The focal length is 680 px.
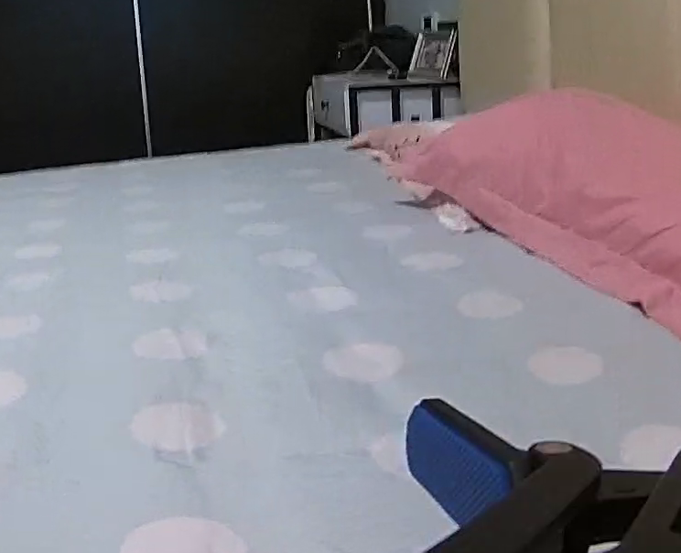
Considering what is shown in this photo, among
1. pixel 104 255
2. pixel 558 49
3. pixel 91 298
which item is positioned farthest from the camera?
pixel 558 49

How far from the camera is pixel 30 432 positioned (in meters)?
0.467

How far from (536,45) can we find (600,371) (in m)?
1.098

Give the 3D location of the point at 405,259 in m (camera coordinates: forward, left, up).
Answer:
(0.839, -0.079, 0.020)

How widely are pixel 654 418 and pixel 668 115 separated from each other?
797 mm

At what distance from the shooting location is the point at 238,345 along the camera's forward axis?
623mm

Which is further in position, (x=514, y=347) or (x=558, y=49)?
(x=558, y=49)

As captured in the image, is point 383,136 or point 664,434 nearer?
point 664,434

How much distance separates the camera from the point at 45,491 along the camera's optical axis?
403mm

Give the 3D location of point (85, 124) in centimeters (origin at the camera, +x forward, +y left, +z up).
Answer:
(235.1, 92.3, 55.8)

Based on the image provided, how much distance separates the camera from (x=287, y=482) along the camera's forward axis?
427 millimetres

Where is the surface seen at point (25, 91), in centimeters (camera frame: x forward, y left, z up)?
(226.1, 113.8, 68.3)

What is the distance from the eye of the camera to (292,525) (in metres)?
0.388

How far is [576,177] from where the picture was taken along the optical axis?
84.1 cm

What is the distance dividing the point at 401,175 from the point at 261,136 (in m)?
1.531

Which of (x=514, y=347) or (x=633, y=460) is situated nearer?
(x=633, y=460)

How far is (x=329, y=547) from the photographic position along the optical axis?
0.370m

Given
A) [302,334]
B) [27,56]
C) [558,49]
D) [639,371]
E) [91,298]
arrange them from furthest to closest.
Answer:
[27,56]
[558,49]
[91,298]
[302,334]
[639,371]

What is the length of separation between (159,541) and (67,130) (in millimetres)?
2273

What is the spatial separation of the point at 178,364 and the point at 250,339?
0.079 m

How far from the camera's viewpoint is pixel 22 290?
75.3 centimetres

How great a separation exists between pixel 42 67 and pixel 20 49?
109 mm

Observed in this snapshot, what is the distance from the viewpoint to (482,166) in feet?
3.197
